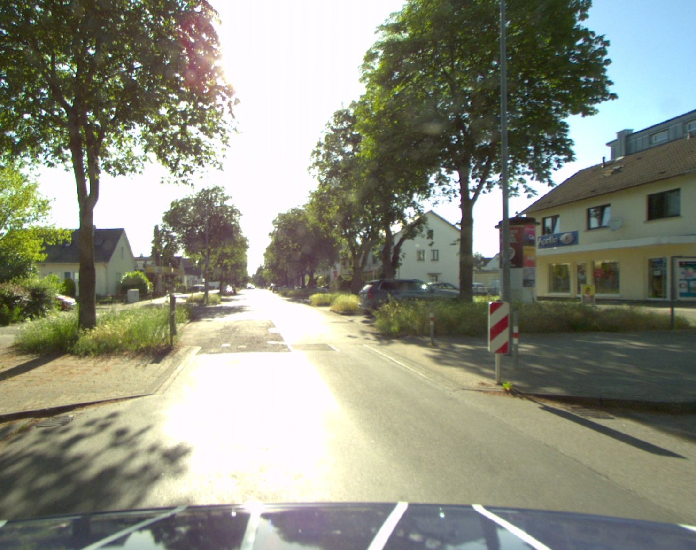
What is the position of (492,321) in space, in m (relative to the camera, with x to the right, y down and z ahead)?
(1.97, 0.70, 6.78)

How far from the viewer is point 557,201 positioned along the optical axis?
3116 centimetres

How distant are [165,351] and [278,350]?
113 inches

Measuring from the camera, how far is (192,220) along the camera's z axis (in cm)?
3659

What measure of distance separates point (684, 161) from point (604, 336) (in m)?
16.0

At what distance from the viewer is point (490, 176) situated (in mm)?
15257

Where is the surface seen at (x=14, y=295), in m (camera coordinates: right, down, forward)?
(-13.22, 0.79, 14.53)

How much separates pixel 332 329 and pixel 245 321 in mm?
4404

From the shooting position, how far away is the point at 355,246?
102 ft

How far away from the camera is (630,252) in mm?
25842

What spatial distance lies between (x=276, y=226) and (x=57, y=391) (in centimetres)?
4633

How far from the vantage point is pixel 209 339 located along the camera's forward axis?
12504 millimetres

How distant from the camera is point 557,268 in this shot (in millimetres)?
31273

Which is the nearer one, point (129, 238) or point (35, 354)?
point (35, 354)

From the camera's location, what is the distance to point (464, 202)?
623 inches

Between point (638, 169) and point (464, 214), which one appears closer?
point (464, 214)

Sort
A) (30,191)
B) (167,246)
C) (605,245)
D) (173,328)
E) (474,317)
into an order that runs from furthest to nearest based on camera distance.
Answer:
1. (167,246)
2. (605,245)
3. (30,191)
4. (474,317)
5. (173,328)

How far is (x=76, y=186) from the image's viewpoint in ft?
30.9

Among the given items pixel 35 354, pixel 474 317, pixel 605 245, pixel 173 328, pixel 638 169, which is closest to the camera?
pixel 35 354

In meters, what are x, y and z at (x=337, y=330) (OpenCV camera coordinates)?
(-0.59, 2.06, 16.01)

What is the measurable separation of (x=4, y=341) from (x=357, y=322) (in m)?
13.4

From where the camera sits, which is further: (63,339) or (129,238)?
(129,238)

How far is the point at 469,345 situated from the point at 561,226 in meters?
21.9
